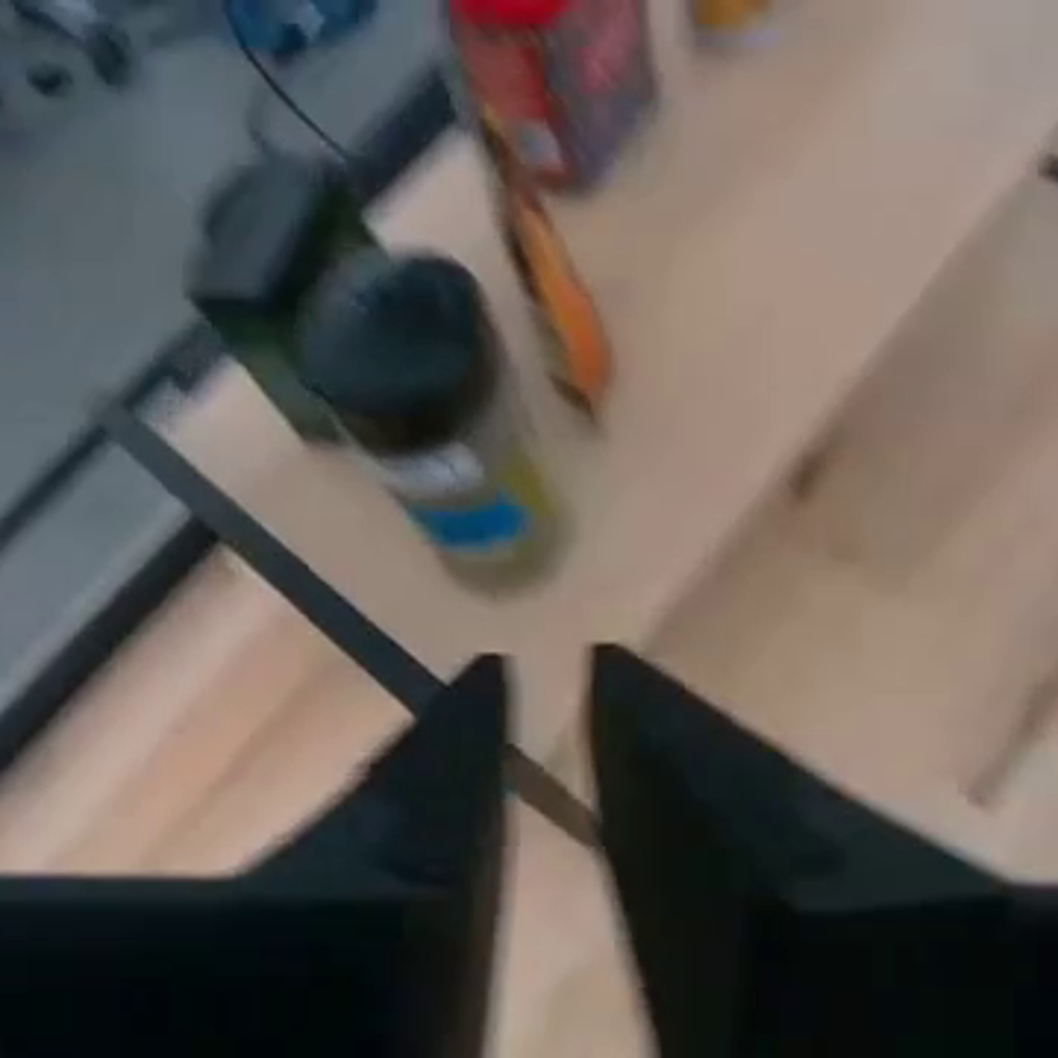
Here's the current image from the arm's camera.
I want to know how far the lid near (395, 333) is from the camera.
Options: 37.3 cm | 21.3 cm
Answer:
21.3 cm
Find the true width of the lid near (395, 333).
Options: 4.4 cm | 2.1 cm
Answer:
4.4 cm
